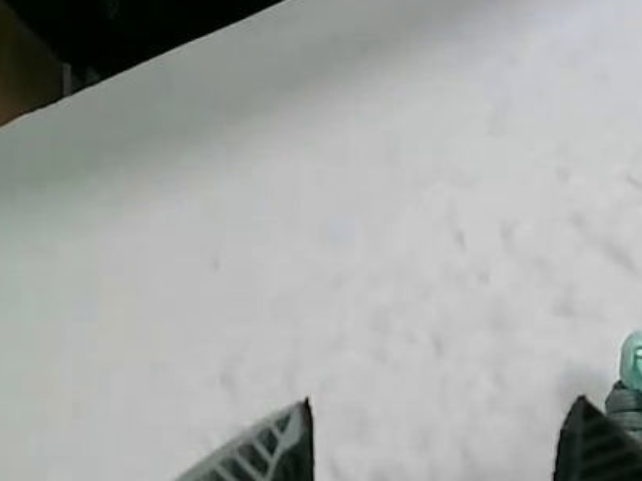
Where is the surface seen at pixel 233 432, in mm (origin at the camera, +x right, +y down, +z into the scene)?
(-32, 70, 263)

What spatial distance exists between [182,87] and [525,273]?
0.787 feet

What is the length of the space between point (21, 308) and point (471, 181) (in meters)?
0.21

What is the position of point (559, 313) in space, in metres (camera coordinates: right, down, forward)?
(0.084, 0.026, 0.250)

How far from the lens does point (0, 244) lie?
0.38 m

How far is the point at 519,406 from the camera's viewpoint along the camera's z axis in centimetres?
23.3

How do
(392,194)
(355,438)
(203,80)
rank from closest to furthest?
(355,438), (392,194), (203,80)

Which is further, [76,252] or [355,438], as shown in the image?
[76,252]

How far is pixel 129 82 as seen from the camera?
442 millimetres

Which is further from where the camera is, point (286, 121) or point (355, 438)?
point (286, 121)

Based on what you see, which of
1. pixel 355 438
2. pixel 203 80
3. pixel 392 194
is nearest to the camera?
pixel 355 438

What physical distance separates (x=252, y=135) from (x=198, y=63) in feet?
0.28

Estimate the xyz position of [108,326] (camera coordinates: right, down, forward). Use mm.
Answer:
(-92, 38, 319)

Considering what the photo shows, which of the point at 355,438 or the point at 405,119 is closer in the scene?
the point at 355,438

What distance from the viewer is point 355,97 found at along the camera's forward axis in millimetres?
364

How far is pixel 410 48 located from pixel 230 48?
112mm

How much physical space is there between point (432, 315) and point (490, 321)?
0.072 ft

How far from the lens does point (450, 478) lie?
22.5 cm

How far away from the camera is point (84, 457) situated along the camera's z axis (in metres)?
0.28

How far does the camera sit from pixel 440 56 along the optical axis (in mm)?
363

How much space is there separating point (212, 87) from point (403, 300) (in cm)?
19.5

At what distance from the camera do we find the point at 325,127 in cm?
35.8

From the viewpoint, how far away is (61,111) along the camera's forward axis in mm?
446
